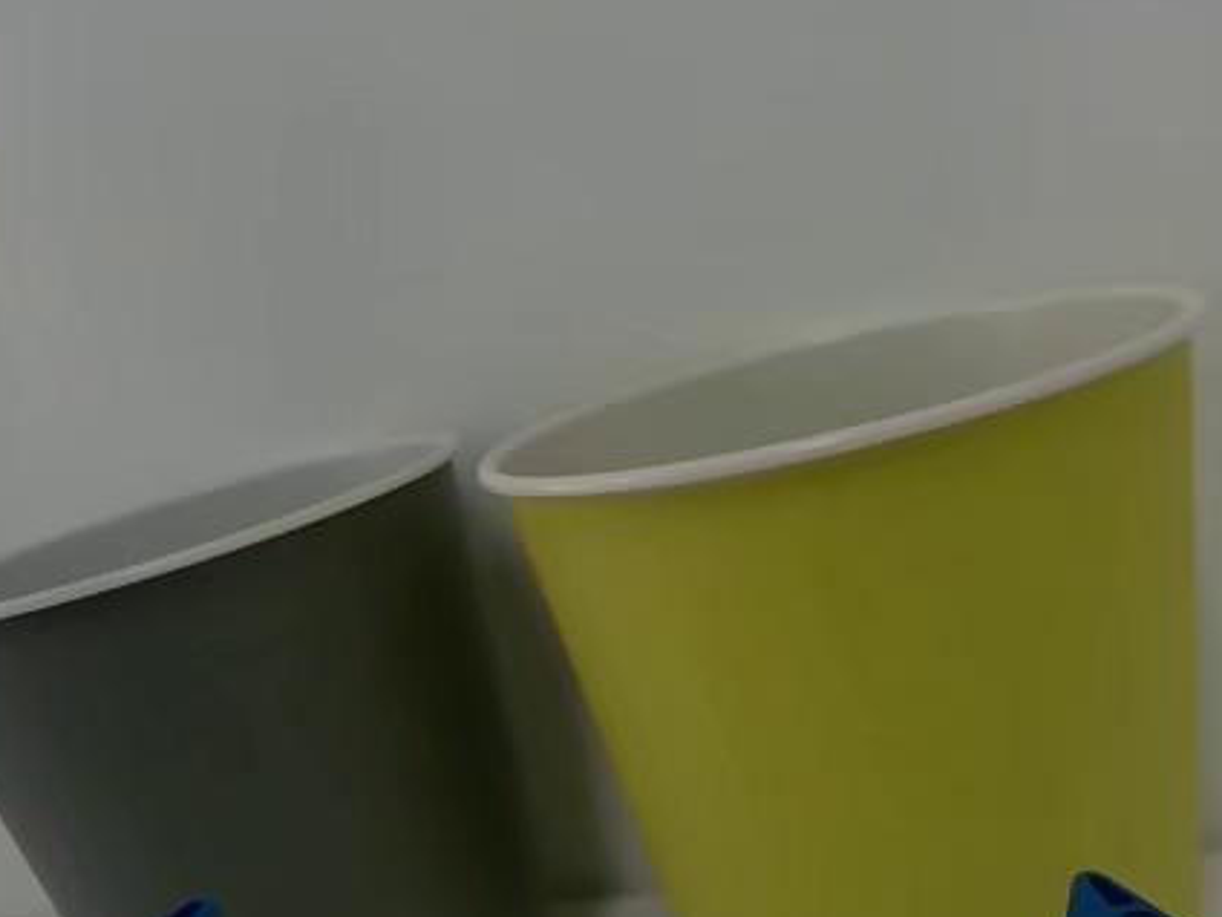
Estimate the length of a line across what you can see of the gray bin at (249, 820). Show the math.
Physical size ≈ 17.0 cm
Edge pixels: (40, 882), (521, 773)
Apparent size = √((521 − 40)² + (882 − 773)²) = 493 px
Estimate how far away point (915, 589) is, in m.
0.26
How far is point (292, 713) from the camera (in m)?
0.35
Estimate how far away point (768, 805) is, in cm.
29.8
